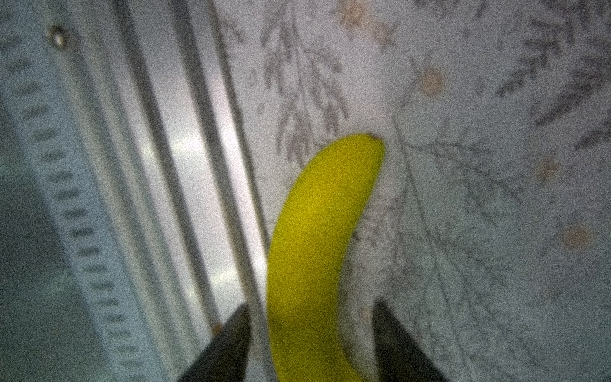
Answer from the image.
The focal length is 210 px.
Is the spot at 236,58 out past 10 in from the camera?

No

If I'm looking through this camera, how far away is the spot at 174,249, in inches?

~4.9 in

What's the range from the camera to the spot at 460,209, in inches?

~3.9 in

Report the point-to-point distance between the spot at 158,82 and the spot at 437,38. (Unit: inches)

~5.1 in

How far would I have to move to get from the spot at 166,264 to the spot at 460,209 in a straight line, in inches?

~6.3 in

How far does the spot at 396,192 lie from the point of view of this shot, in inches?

~4.0 in

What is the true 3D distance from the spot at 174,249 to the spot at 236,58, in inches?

~4.1 in

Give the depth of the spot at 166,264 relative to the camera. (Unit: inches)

~5.0 in

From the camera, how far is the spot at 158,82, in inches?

~4.2 in

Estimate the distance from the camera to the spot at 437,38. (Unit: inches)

~3.4 in

